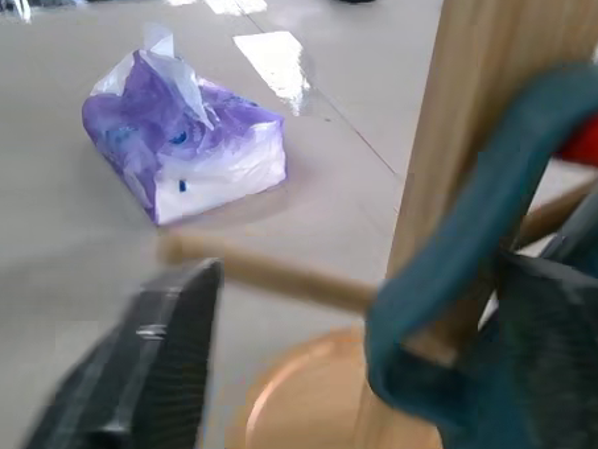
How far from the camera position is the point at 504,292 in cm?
9.2

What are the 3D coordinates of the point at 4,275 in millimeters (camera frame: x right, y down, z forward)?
(-167, 29, 294)

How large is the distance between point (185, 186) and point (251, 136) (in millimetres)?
54

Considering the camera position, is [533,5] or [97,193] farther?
[97,193]

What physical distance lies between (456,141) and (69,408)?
0.242 feet

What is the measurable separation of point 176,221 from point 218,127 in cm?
6.6

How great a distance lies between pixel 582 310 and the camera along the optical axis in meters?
0.07

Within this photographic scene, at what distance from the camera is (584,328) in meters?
0.07

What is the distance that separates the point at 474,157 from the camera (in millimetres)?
94

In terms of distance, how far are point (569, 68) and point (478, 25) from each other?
0.02 meters

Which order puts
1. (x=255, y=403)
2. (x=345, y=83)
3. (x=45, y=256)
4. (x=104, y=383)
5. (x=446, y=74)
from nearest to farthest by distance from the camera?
(x=104, y=383), (x=446, y=74), (x=255, y=403), (x=45, y=256), (x=345, y=83)

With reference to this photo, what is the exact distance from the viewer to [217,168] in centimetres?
33.3

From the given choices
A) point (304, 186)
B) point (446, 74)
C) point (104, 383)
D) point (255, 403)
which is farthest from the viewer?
point (304, 186)

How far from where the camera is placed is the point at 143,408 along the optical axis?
6.6cm

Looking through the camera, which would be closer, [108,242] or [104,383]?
[104,383]

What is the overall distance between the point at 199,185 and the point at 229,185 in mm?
22

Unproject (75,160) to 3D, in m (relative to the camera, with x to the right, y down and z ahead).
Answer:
(-0.162, -0.047, 0.378)

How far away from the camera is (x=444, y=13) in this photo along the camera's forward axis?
88mm

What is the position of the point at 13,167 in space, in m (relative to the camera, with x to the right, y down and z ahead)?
(-0.203, -0.041, 0.370)

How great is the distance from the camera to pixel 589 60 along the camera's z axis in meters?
0.09

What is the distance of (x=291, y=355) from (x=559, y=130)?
0.18m

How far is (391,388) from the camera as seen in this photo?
112 millimetres
